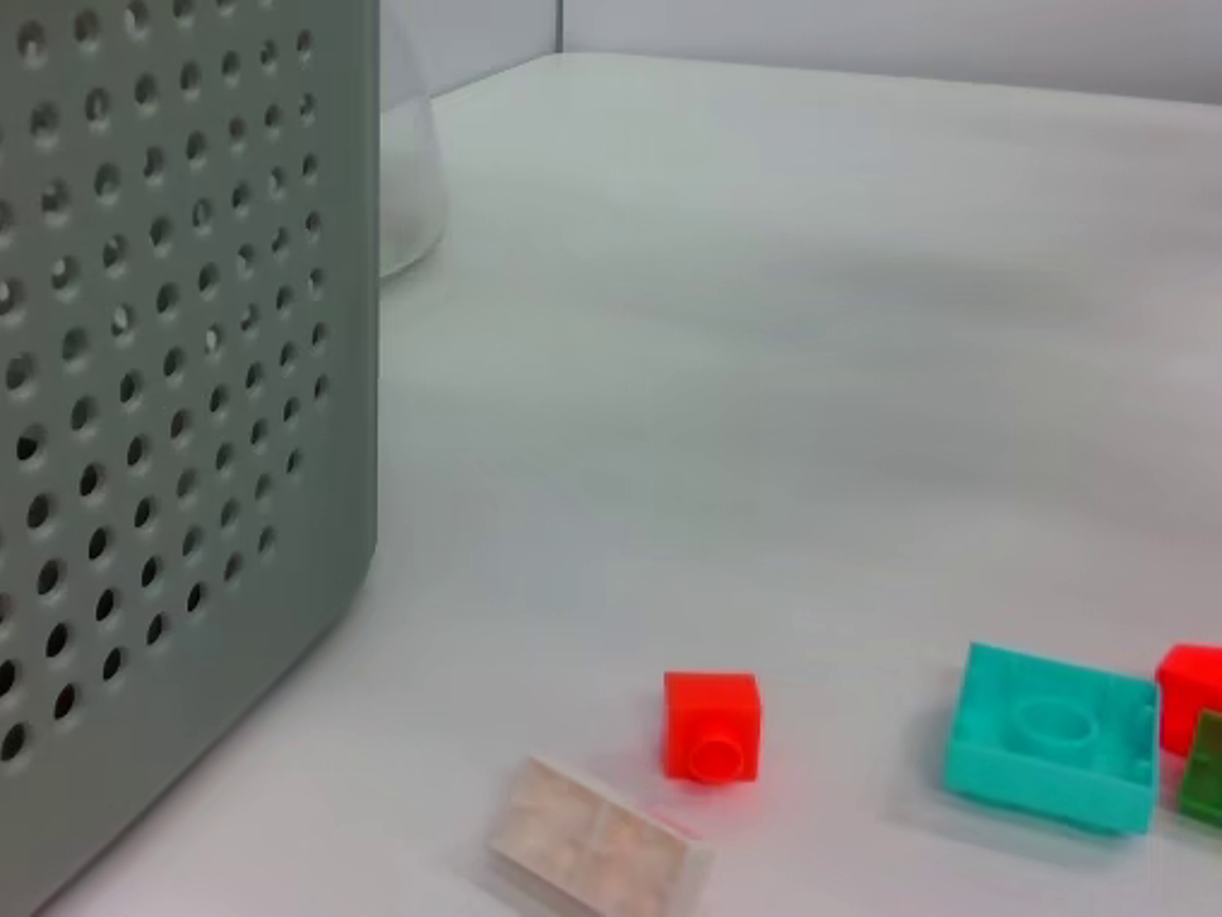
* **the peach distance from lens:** not in frame
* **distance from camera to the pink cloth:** not in view
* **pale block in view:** yes
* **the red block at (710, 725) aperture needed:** 1.6 cm
